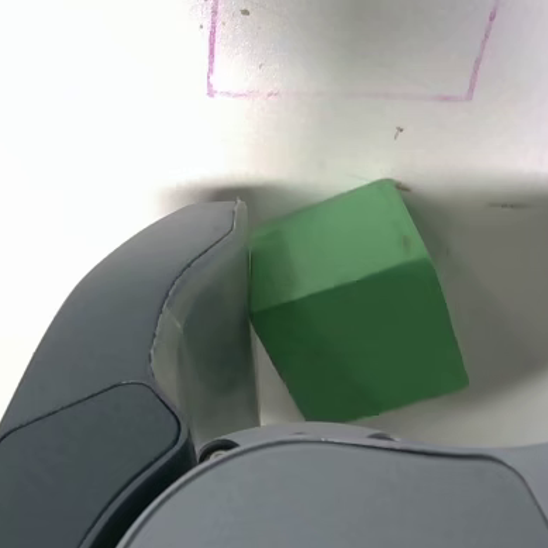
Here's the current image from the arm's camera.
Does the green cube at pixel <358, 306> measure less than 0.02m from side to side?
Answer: no
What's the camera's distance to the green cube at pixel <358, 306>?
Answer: 0.120m
